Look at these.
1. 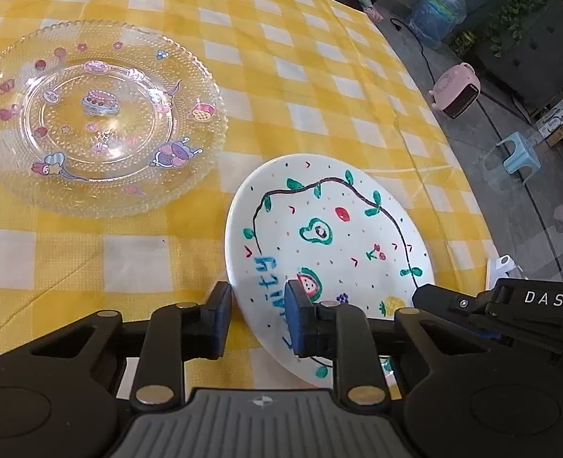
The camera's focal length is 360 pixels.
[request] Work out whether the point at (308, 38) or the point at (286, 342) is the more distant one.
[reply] The point at (308, 38).
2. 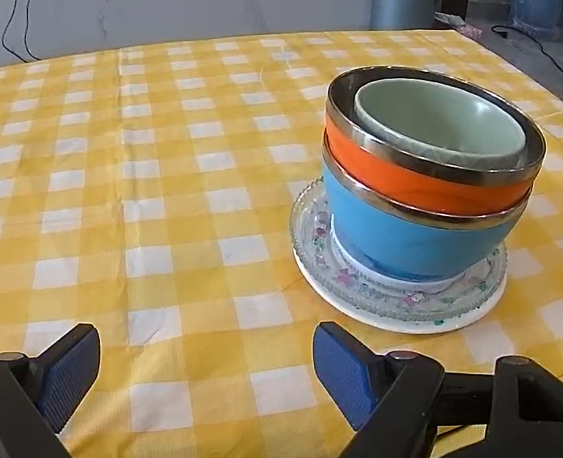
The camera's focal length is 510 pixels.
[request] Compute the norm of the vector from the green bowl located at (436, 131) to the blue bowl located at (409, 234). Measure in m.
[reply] 0.080 meters.
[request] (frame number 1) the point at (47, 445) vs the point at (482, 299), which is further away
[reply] The point at (482, 299).
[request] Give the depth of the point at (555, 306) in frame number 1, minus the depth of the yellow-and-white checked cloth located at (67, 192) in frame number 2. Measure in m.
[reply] -0.264 meters.
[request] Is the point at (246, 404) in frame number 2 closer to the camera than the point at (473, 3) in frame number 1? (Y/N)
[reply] Y.
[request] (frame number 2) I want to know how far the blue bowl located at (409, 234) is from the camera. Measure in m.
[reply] 0.237 meters.
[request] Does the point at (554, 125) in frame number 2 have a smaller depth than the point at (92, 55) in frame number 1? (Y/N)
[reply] N.
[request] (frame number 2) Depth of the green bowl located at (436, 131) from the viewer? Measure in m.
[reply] 0.284 meters.
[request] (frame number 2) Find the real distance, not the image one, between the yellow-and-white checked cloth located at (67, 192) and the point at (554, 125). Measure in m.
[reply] 0.512 meters.
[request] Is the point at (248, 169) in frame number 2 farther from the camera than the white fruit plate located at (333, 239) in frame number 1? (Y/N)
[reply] Y.
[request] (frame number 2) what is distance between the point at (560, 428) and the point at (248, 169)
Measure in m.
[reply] 0.361 meters.
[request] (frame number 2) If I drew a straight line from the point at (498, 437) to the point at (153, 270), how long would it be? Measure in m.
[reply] 0.278 meters.
